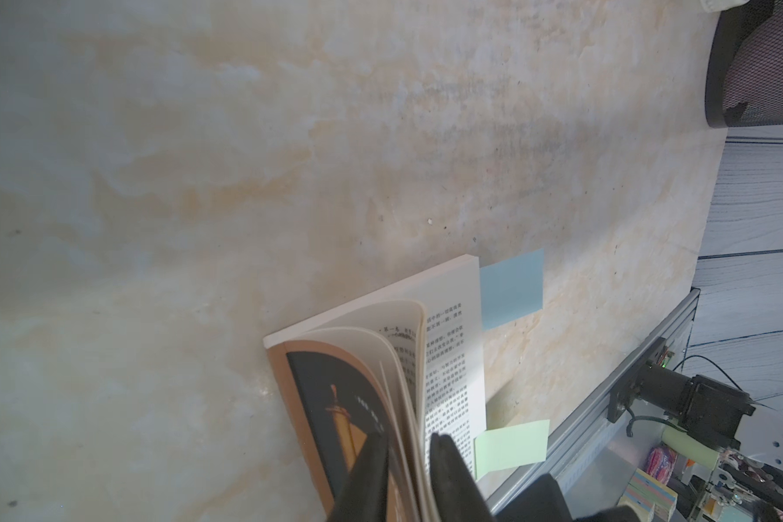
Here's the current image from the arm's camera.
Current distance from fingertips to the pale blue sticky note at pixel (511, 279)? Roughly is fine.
191 mm
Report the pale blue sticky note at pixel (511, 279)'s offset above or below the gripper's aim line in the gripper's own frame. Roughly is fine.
33 mm down
